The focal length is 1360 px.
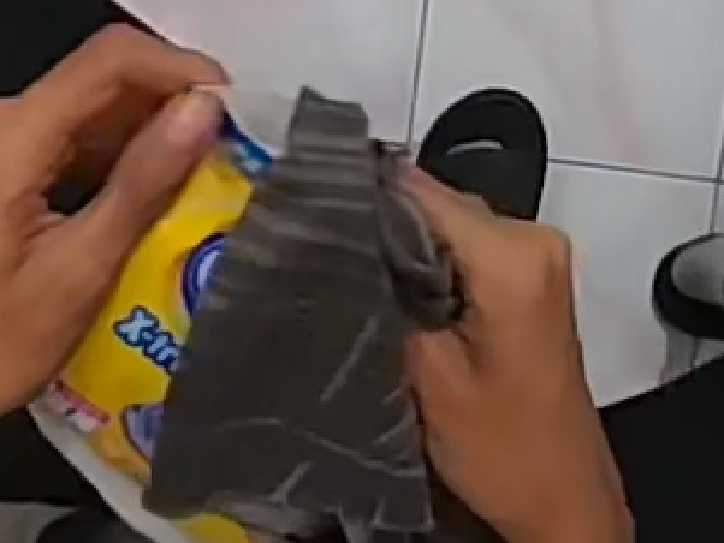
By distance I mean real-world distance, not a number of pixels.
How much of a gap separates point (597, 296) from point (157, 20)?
46.4cm

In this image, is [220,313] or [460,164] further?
[460,164]

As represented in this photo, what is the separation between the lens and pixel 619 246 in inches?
48.40

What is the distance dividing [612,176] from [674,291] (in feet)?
0.388

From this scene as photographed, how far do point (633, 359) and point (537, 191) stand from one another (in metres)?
0.175

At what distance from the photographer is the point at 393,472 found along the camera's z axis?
0.451 meters

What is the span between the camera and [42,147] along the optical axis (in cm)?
41.0

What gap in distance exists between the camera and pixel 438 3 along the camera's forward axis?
1.265 m

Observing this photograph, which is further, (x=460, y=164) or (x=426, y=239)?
(x=460, y=164)

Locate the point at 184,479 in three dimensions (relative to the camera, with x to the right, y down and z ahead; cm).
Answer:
(-6.2, 7.3, 47.0)

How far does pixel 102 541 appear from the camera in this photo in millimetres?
612

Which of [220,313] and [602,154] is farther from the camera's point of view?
[602,154]

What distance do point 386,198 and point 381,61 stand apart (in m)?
0.853

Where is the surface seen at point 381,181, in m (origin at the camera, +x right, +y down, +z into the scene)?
(0.006, -0.027, 0.418)

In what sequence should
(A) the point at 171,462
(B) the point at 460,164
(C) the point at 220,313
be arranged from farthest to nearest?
(B) the point at 460,164, (A) the point at 171,462, (C) the point at 220,313

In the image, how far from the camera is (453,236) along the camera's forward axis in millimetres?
435

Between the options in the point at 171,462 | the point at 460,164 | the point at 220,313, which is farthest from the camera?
the point at 460,164

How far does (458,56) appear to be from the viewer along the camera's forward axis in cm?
127.5

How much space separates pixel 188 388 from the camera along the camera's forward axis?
0.442 m

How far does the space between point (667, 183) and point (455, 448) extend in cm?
81.5

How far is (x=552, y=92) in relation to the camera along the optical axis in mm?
1266

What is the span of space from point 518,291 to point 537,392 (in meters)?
0.036

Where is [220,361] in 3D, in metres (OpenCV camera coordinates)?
(-0.045, 0.029, 0.433)
